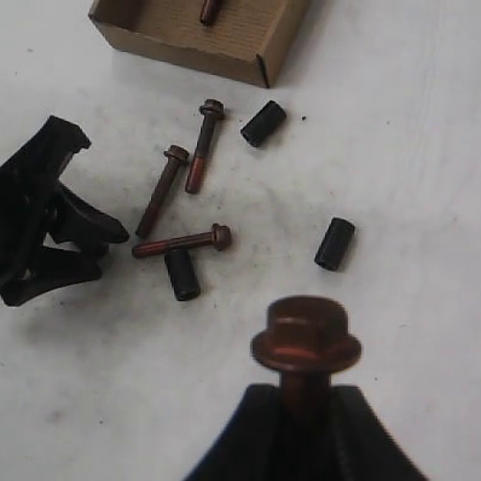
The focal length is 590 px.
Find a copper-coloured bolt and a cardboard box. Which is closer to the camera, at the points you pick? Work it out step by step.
Copper-coloured bolt: at (218, 238), depth: about 41.7 cm
Cardboard box: at (245, 47), depth: about 47.8 cm
Comparison: 41.7 < 47.8
Closer to the camera: copper-coloured bolt
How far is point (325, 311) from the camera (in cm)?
10.4
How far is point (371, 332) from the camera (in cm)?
39.4
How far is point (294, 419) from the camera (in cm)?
10.6
